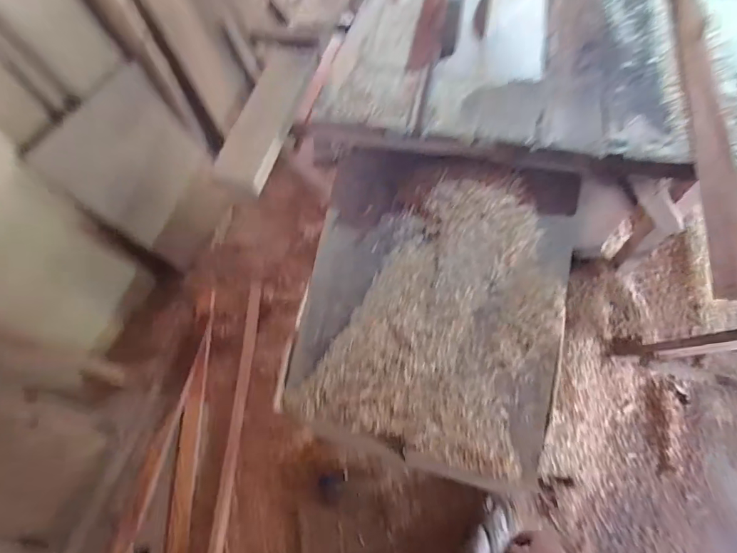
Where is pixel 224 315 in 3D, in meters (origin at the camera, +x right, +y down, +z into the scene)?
(-0.585, 0.157, 1.691)

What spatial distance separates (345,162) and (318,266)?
0.290 m

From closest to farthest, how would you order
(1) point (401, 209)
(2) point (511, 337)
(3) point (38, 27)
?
(2) point (511, 337), (1) point (401, 209), (3) point (38, 27)

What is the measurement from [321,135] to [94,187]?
95.5 cm

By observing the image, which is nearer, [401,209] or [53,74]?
[401,209]

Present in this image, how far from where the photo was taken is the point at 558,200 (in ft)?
3.428

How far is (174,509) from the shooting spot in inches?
54.07

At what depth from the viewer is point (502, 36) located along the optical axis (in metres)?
1.171

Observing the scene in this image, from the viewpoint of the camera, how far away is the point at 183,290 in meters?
1.738

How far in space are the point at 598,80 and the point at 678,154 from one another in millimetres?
285

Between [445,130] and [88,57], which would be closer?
[445,130]

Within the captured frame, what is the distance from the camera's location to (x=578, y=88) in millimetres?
1054

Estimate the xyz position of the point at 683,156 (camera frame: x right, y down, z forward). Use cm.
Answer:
(70.8, -27.0, 93.8)

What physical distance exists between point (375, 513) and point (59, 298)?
4.347ft

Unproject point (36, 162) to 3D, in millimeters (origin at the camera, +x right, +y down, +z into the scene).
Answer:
(-1059, -365, 1332)

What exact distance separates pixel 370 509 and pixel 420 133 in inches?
44.36

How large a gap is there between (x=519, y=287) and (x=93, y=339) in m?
1.520

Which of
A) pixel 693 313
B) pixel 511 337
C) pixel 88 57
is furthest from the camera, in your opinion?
pixel 693 313

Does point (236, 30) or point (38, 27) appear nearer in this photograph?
point (38, 27)

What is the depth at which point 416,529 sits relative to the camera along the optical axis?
1.291 m

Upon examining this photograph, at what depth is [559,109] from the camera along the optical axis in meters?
1.023

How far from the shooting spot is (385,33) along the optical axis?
3.926 feet

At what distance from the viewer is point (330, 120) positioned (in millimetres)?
1023
